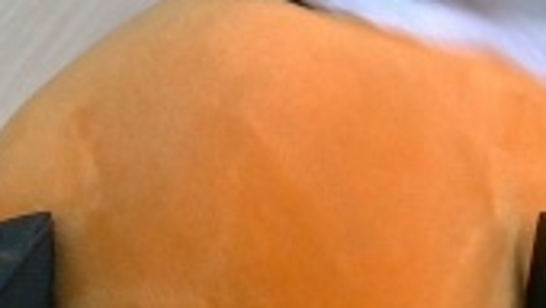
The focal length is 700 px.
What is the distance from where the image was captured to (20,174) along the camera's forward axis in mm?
99

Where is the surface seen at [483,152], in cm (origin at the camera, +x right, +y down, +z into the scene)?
(3.0, 0.0, 10.2)

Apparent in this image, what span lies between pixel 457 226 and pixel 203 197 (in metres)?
0.034

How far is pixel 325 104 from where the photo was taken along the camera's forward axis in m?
0.097

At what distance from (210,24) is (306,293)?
4.3 cm

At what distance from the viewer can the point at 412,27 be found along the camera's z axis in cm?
12.2

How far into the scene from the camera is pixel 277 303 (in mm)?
86

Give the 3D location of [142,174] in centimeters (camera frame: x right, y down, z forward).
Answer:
(-1.8, 0.3, 9.4)

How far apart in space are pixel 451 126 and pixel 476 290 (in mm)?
24

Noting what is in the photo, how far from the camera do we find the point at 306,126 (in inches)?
3.72

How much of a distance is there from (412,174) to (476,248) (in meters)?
0.013

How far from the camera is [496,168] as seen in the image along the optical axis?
10.2 cm

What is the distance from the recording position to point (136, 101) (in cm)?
10.0

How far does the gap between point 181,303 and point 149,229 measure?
0.011 metres

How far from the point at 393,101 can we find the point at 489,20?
0.046 meters

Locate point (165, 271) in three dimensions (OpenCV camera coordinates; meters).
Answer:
(-0.014, 0.015, 0.089)

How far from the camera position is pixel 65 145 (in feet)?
0.326

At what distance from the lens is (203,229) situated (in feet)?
0.294
